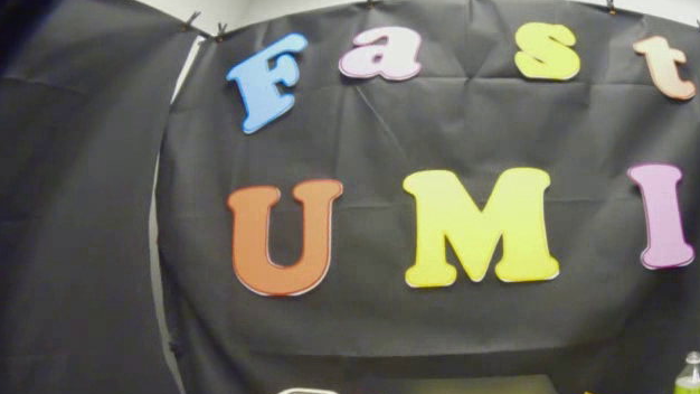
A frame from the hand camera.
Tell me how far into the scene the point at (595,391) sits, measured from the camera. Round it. I'd say 56 cm.
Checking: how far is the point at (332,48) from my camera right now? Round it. I'd say 104 cm.
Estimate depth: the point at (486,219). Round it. 77 cm or so.
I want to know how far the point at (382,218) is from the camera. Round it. Roughly 83 cm from the viewpoint.
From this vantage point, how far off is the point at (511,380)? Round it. Depth: 48 cm.
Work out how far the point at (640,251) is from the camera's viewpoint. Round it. That's 62 cm.
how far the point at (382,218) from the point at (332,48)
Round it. It comes to 64 cm.
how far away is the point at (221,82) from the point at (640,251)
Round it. Around 133 cm, point to point.
